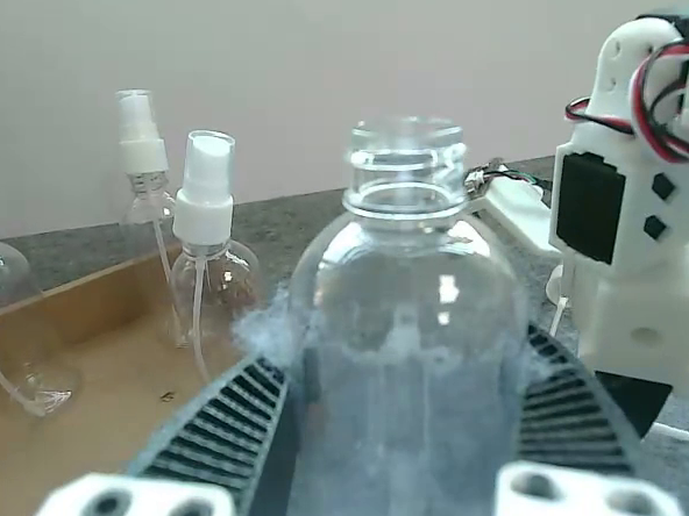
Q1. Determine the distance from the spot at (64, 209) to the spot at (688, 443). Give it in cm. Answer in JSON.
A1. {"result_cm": 44.8}

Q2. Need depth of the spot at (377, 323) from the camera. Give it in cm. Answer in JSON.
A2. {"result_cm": 10.3}

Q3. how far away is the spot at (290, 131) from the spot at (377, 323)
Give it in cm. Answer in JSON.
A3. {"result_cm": 35.1}

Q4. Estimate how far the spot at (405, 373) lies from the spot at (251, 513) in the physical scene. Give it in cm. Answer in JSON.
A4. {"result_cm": 3.7}

